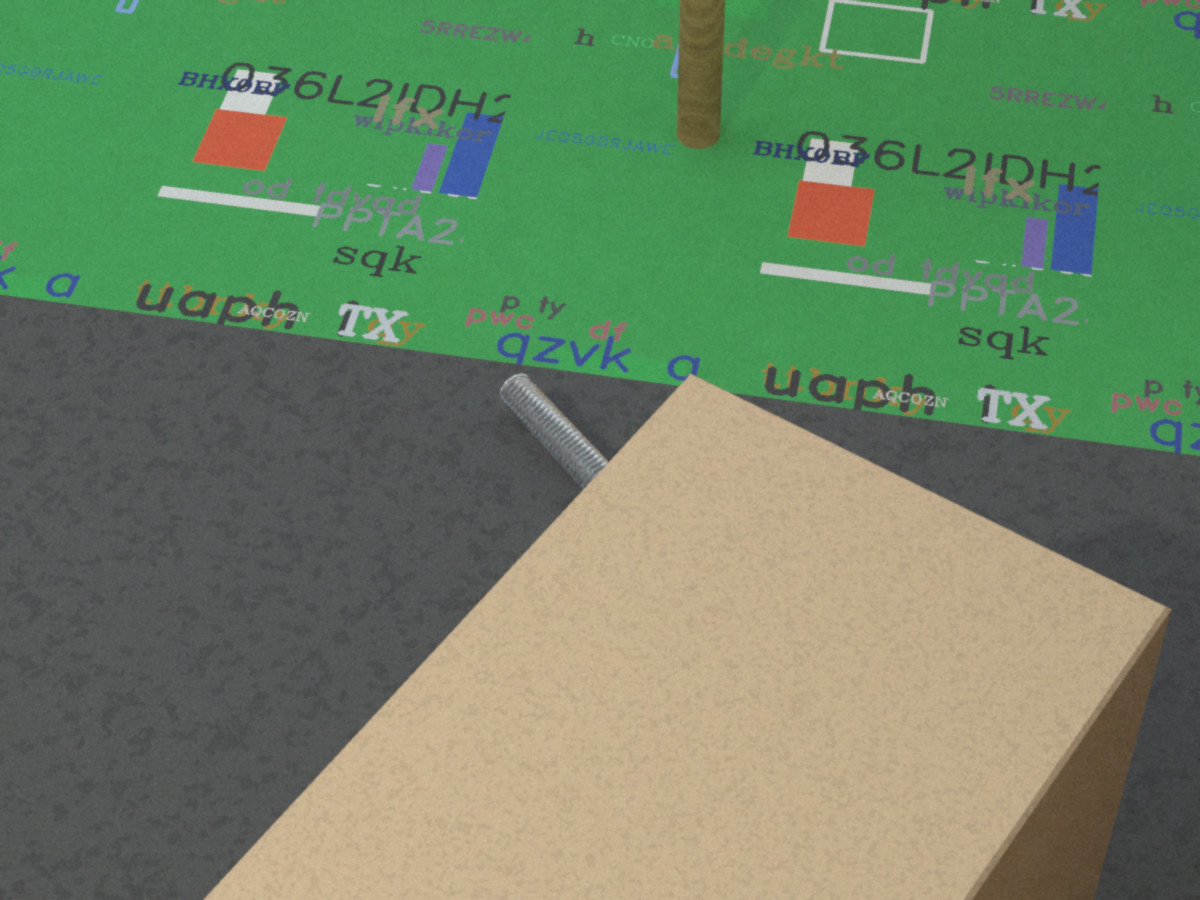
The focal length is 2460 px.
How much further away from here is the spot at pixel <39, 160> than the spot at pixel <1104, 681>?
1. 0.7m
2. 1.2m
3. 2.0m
2.
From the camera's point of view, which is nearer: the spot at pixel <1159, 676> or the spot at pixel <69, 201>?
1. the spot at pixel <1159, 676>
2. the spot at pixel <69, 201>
1.
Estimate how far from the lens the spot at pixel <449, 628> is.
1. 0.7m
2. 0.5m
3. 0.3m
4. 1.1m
2.
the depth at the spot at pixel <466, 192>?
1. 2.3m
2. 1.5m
2.
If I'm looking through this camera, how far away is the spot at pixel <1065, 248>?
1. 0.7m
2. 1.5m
2.
